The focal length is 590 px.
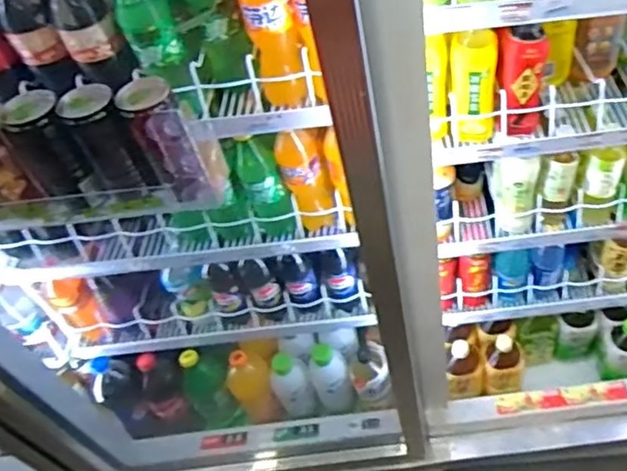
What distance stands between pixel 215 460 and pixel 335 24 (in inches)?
47.92

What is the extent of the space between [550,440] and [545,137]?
814 millimetres

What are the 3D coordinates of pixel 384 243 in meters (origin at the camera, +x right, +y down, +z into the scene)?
(0.095, 0.007, 0.746)

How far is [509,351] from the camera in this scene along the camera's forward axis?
4.167 feet

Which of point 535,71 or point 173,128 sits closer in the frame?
point 173,128

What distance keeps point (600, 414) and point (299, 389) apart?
0.672 m

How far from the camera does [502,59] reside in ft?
2.461

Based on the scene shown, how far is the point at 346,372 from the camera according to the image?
135.1 cm

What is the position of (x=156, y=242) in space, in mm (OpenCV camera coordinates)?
(-267, 2, 1133)

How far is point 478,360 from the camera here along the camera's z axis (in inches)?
51.37

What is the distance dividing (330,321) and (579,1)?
2.780 feet

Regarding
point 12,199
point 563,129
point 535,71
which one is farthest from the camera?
point 12,199

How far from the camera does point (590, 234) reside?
102.5 centimetres

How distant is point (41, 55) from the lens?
0.783m

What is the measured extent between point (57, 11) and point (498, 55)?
1.837ft

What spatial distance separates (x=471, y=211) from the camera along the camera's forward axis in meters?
1.115

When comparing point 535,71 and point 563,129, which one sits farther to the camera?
point 563,129

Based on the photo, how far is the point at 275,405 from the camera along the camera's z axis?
147.0 centimetres

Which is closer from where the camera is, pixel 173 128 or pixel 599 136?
pixel 173 128

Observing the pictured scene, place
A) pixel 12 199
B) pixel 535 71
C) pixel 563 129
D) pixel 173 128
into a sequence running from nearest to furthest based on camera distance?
pixel 173 128, pixel 535 71, pixel 563 129, pixel 12 199

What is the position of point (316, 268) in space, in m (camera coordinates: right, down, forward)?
(0.016, 0.054, 1.159)

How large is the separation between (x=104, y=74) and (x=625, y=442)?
4.262ft

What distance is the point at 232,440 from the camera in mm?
1461
